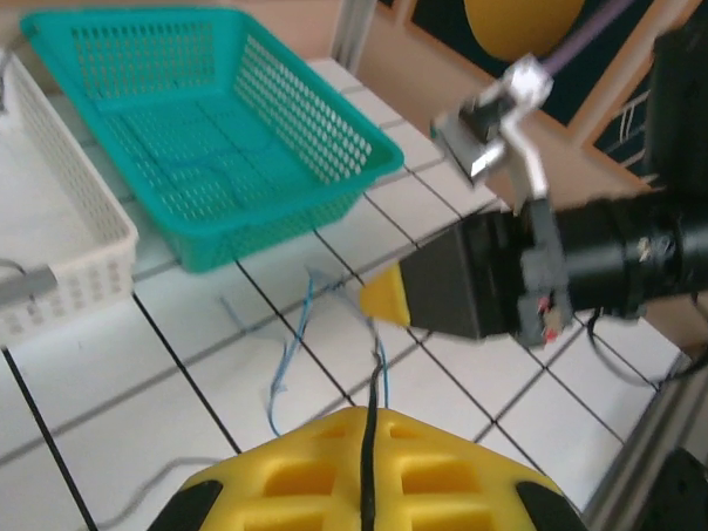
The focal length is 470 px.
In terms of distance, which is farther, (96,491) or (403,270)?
(96,491)

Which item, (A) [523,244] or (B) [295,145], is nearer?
(A) [523,244]

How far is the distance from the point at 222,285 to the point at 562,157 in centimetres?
49.8

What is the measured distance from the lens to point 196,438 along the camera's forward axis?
348 mm

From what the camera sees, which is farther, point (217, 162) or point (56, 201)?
point (217, 162)

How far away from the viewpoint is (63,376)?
1.153ft

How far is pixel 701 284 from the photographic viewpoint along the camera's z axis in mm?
212

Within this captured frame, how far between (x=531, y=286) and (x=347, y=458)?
149 millimetres

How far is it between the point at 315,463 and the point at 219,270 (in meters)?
0.40

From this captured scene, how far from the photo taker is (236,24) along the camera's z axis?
59.7 cm

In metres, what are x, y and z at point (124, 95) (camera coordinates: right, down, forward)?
(-0.282, -0.210, 0.568)

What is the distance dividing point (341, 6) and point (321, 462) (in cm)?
84.8

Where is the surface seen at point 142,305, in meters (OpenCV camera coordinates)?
(-0.186, 0.035, 0.409)

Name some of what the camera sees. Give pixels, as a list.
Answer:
- black cable (368,449)

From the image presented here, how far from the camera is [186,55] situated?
594mm

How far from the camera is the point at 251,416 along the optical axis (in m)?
0.37

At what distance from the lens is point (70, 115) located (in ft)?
1.77

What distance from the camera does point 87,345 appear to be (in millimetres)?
371
